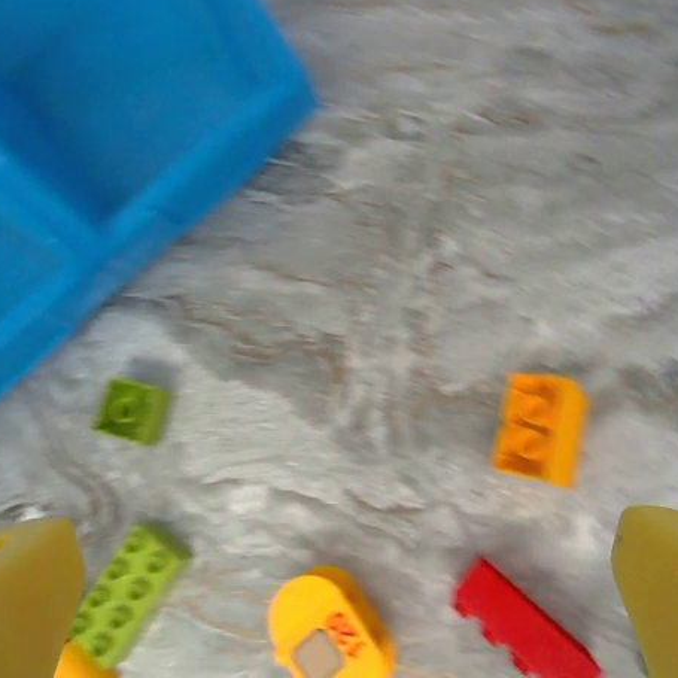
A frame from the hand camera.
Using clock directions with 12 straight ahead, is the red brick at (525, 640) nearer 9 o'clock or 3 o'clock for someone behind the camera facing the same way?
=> 3 o'clock
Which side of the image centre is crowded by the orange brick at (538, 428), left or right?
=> Right
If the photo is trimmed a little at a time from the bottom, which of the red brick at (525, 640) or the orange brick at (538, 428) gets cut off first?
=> The red brick
